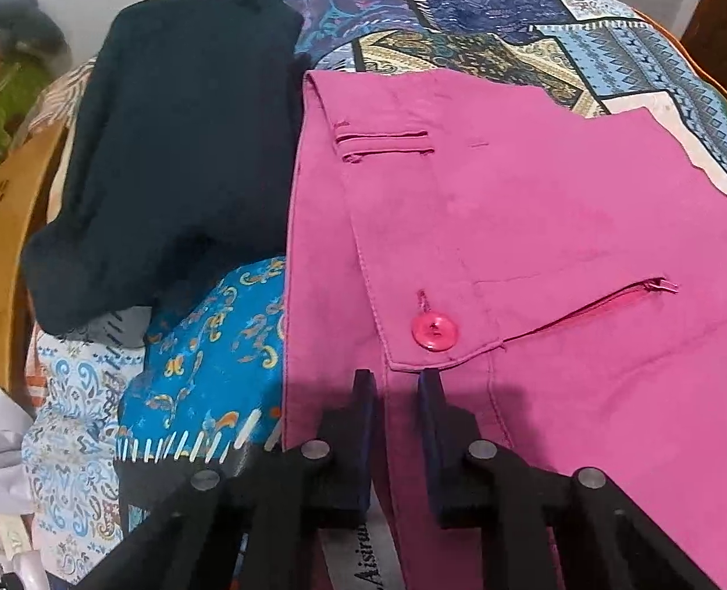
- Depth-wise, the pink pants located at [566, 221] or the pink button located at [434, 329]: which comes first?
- The closer one is the pink button.
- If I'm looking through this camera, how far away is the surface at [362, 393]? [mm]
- Somewhere near 98 millimeters.
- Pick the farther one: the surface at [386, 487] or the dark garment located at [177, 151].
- The dark garment located at [177, 151] sits farther back.
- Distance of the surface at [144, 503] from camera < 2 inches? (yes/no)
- no
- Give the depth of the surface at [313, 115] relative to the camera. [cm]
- It's 16.2 centimeters away.
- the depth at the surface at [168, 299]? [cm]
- The depth is 21.7 centimeters.
